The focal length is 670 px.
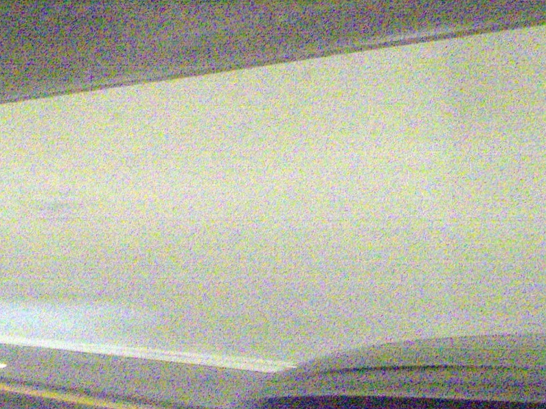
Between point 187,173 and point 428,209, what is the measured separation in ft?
8.44

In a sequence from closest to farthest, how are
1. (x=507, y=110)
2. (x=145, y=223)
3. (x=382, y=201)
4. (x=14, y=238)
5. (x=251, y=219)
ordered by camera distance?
(x=507, y=110)
(x=382, y=201)
(x=251, y=219)
(x=145, y=223)
(x=14, y=238)

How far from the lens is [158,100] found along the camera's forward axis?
7420mm

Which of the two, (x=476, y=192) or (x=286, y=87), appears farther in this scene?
(x=286, y=87)

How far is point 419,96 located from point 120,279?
3.79m

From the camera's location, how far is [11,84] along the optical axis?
8.10 m

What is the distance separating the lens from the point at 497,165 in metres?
6.21

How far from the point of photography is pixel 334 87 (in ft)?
21.7

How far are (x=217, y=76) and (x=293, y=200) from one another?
147 cm

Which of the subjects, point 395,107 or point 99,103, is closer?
point 395,107

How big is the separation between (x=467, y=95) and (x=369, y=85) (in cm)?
85

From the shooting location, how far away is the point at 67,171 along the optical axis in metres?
8.10

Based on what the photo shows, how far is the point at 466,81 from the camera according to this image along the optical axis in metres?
6.21

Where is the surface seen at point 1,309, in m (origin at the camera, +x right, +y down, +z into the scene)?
(-3.52, 1.31, 8.34)

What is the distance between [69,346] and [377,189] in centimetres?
399

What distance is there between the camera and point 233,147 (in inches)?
282

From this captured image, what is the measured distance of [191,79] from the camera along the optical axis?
7.18 m

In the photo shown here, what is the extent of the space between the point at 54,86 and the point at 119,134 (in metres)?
1.05

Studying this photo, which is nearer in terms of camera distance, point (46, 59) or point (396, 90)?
point (396, 90)

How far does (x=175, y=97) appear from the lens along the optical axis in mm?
7344

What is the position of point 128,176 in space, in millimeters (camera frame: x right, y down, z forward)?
(-1704, -313, 7755)

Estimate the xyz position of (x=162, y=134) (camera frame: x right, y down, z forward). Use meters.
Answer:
(-1.25, -0.76, 7.50)

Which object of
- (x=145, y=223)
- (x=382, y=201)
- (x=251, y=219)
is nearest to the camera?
(x=382, y=201)
